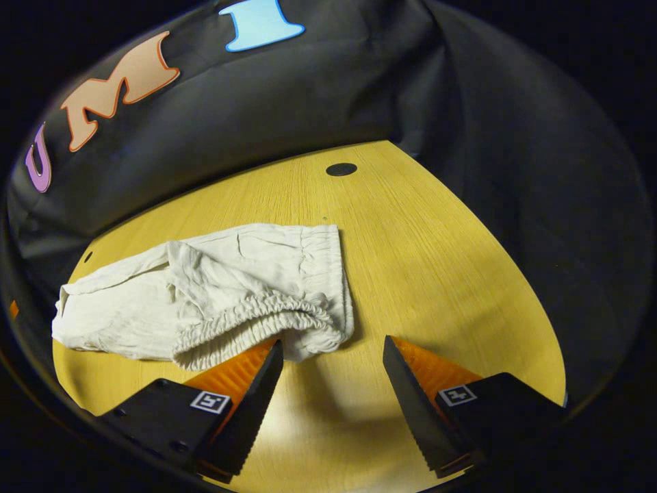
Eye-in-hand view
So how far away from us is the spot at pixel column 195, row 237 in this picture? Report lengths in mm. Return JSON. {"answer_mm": 262}
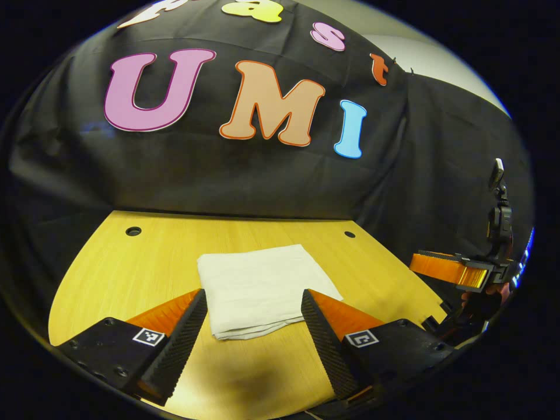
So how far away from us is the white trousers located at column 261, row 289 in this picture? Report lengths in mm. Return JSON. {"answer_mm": 363}
